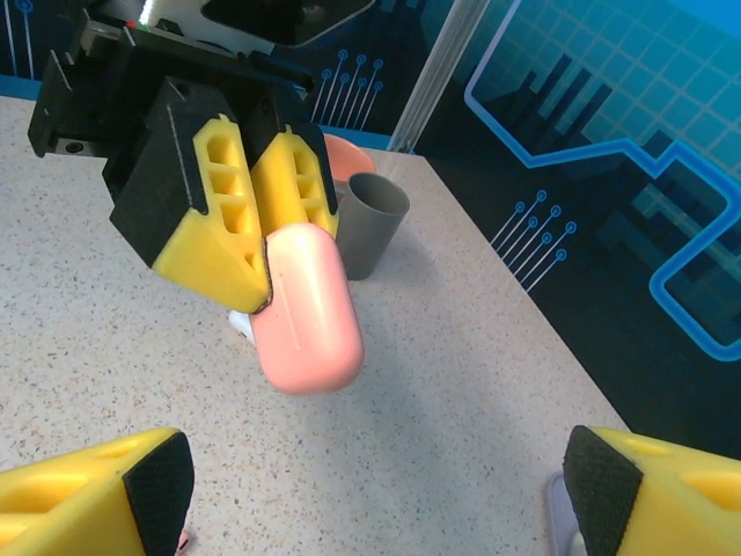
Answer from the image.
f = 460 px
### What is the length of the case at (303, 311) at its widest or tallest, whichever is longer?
~5.7 centimetres

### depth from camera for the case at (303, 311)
~15.0 centimetres

